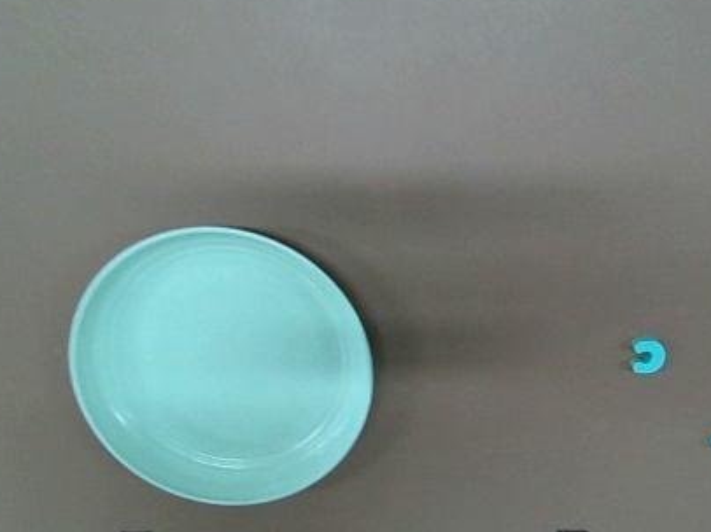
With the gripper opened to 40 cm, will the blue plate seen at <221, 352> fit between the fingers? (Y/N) Y.
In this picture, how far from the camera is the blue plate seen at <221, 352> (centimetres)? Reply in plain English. Relative to the camera, the blue plate seen at <221, 352> sits at a depth of 46.2 cm.
